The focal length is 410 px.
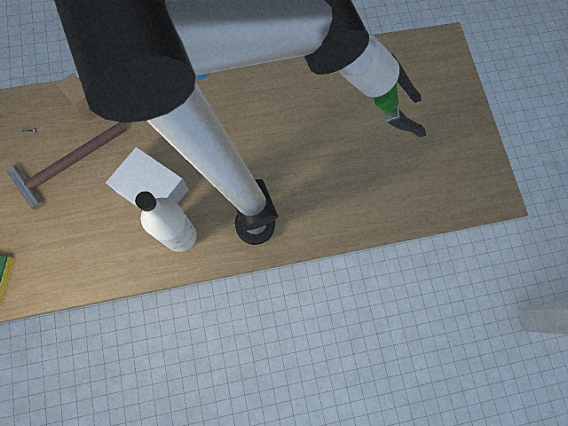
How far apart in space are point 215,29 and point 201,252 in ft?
2.295

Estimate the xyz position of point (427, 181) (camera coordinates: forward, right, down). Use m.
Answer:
(1.017, 0.357, -0.078)

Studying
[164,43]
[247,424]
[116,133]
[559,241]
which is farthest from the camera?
[559,241]

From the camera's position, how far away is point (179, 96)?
0.283m

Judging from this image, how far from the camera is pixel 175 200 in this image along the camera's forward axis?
938 millimetres

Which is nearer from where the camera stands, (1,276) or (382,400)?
(1,276)

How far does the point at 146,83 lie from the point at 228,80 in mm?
841

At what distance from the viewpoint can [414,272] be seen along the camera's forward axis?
1.717 meters

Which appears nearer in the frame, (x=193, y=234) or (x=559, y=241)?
(x=193, y=234)

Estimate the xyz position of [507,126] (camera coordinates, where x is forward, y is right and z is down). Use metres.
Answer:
(1.909, 1.043, -0.404)

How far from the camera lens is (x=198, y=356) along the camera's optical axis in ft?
5.210

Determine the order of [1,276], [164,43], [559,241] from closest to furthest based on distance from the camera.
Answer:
[164,43] < [1,276] < [559,241]

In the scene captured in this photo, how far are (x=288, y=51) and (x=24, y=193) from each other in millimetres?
817

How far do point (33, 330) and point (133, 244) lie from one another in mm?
970

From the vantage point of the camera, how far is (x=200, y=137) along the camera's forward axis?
0.379 meters

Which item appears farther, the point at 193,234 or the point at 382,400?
the point at 382,400

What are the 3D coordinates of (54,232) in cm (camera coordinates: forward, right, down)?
(93.5, -52.5, 4.6)

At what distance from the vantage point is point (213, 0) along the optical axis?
30.8cm

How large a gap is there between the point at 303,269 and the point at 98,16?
1.509 m

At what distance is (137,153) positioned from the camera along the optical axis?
0.904 metres

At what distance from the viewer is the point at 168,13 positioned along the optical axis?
0.874ft

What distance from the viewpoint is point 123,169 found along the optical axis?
0.894 meters

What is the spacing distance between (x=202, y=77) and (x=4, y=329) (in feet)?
4.226
